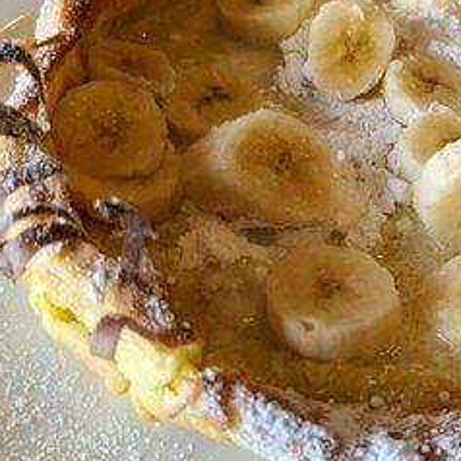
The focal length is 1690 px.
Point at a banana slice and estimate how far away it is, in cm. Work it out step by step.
Pixel: (264, 171)
Edge pixels: (184, 161), (336, 181)
Apparent span = sqrt((336 - 184)^2 + (181 - 161)^2) = 153 px
True span: about 3.5 cm
Depth = focal length * true span / apparent span = 1690 * 3.5 / 153 = 38.7 cm
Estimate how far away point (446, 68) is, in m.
0.425
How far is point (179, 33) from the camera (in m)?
0.435
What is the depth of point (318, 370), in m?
0.362
